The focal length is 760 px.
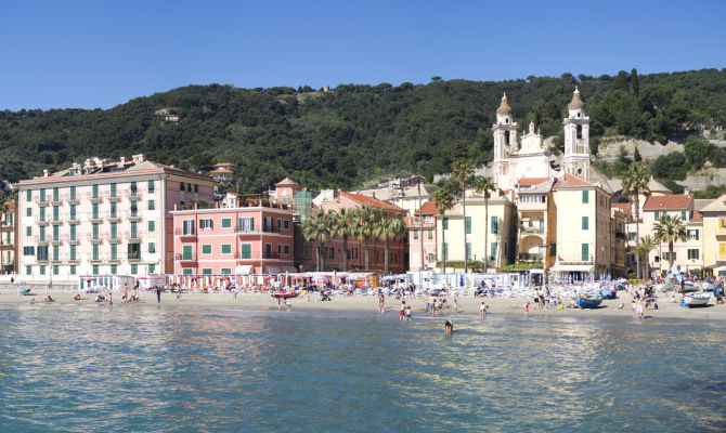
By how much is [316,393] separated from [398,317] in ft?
85.9

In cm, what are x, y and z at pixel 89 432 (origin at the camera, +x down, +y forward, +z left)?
(627, 2192, 794)

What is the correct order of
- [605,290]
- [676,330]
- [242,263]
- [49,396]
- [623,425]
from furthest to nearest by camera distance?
[242,263], [605,290], [676,330], [49,396], [623,425]

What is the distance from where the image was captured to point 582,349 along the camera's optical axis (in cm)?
3625

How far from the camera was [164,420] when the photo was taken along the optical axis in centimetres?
2309

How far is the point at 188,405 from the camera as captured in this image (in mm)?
24984

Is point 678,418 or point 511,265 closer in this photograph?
point 678,418

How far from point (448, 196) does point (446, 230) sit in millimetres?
4766

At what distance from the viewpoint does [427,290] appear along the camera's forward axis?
2677 inches

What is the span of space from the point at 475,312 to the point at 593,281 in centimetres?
2002

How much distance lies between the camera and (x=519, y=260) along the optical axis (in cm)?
7738

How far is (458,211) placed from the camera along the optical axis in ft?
260

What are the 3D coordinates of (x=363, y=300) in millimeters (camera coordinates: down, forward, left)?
(7102, 63875, -46)

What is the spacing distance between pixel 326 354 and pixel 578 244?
45429 mm

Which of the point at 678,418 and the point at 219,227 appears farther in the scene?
the point at 219,227

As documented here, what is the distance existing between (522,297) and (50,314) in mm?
37480

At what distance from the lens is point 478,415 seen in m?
23.5

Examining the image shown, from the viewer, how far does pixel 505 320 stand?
49.4m

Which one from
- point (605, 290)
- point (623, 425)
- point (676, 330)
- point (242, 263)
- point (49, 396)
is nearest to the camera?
point (623, 425)

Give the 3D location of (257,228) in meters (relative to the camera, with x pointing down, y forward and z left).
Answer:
(1.23, 74.44, 10.41)

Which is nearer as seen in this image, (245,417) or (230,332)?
(245,417)

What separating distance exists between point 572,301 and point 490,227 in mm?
20111

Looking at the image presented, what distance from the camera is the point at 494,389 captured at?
27094mm
